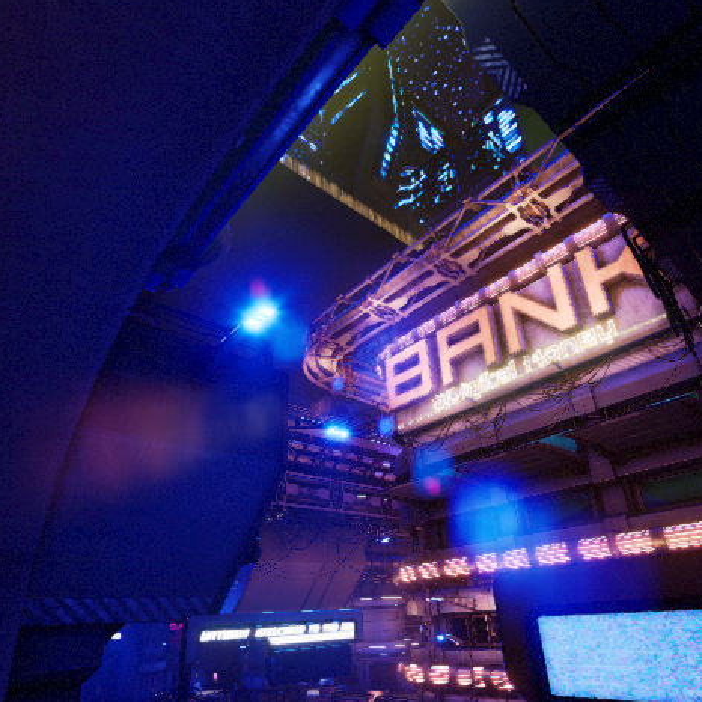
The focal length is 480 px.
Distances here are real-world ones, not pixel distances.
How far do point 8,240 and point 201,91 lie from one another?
11.0 ft

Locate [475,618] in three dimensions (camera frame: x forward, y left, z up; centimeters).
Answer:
(2227, -611, -1322)

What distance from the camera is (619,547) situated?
56.8 feet

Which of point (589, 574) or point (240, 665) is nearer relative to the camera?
point (589, 574)

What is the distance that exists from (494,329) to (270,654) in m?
18.3

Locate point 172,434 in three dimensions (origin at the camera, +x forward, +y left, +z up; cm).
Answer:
(1056, 394, -191)

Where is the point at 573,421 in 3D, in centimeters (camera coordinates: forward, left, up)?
(2151, -1010, -330)

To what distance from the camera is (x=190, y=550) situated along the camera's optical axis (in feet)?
37.8

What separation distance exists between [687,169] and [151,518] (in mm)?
14363

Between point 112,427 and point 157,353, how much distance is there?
2.08 metres

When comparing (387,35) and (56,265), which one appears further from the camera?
(56,265)

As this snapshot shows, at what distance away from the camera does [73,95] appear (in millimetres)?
5225

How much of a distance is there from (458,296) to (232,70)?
28.8 metres

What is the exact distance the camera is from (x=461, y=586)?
74.6ft

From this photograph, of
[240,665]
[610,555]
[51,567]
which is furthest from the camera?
[240,665]

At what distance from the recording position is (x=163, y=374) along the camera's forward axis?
11055 millimetres

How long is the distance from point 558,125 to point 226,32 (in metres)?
7.49

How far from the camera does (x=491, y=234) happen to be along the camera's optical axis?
81.7 ft

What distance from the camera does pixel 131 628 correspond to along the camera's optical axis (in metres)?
48.2

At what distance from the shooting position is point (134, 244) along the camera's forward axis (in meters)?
6.85

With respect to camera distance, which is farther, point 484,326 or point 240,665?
point 240,665

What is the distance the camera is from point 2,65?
495 cm

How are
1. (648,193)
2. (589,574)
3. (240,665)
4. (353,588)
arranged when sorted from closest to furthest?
(589,574) < (648,193) < (353,588) < (240,665)
